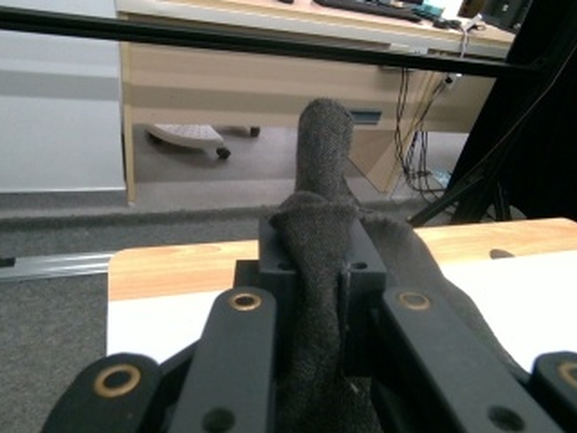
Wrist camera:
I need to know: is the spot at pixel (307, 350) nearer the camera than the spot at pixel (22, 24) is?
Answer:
yes
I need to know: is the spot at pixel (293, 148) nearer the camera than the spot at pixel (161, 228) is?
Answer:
no
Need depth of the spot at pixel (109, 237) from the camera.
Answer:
1.29 meters
